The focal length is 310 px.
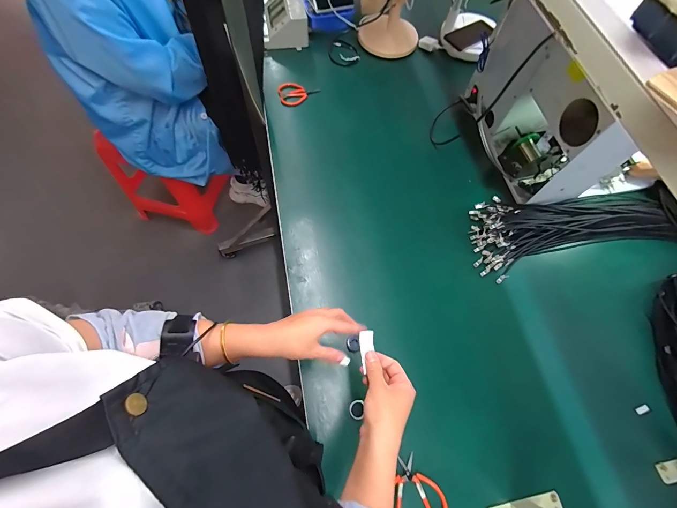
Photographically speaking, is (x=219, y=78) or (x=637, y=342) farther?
(x=219, y=78)

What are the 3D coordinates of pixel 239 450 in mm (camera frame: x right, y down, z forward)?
(-82, 162, 256)

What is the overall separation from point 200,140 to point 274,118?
326 millimetres

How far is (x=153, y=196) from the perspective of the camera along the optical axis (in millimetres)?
1391

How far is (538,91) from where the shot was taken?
66.0cm

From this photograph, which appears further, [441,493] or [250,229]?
[250,229]

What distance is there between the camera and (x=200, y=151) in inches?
42.38

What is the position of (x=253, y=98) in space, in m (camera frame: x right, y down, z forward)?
(-0.207, -0.380, 0.761)

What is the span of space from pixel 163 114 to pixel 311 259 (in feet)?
2.28

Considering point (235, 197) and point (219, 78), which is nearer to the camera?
point (219, 78)

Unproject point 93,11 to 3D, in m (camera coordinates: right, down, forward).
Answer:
(-0.549, -0.543, 0.698)

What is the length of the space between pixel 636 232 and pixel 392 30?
2.822 ft

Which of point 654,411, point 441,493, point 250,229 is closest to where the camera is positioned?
point 441,493

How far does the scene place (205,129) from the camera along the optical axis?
1.01 m

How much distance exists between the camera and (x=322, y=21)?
37.96 inches

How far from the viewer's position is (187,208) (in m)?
1.42

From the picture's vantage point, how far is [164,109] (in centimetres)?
94.3

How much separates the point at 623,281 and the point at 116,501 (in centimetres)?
93.0

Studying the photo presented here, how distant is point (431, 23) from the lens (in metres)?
1.20

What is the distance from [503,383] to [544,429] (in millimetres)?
89

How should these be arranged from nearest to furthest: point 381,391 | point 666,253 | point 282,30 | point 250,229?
point 381,391, point 666,253, point 282,30, point 250,229

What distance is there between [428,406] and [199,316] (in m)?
0.47

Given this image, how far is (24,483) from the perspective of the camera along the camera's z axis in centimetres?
16.2
